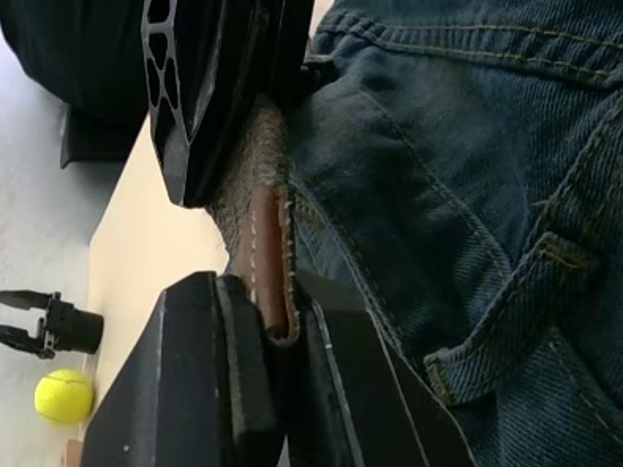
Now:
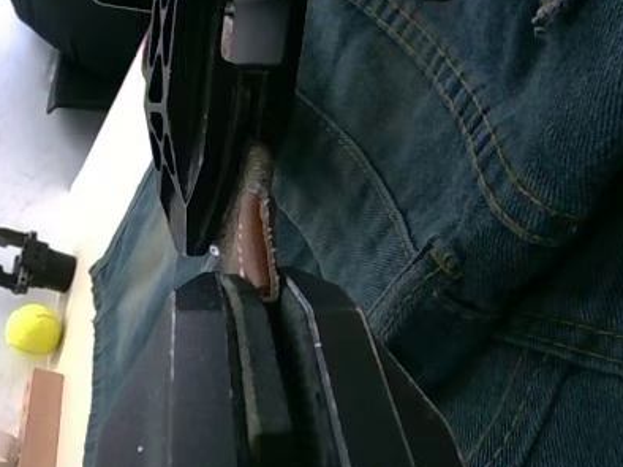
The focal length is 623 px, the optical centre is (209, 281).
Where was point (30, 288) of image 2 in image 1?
[57, 352]
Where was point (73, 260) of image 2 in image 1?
[100, 319]
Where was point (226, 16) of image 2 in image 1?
moved
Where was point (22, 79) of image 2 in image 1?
[34, 135]
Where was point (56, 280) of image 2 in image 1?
[83, 342]
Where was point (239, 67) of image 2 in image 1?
moved
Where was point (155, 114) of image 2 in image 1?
moved
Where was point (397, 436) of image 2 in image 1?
on the gripper
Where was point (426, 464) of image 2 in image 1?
on the gripper
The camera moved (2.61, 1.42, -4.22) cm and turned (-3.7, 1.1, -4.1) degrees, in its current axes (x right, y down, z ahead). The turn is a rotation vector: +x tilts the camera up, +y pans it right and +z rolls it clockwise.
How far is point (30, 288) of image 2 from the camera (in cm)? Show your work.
In image 1: (57, 352)
Lens distortion: small
Without the rotation = (57, 352) rotated by (3.7, -1.1, 4.1) degrees = (42, 300)
Disparity in x = 42 - 30 = 12 px
Pixels from centre = 42 - 209 = -167 px
Depth = (focal length × move right - pixels from centre × move ahead) / disparity = (623 × 2.61 - (-167) × (-4.22)) / 12 = (1626.03 - 704.74) / 12 = 921.29 / 12 = 76.8 cm
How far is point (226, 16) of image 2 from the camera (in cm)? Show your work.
In image 1: it moved, so can't triangulate
Depth ≈ 15.3 cm
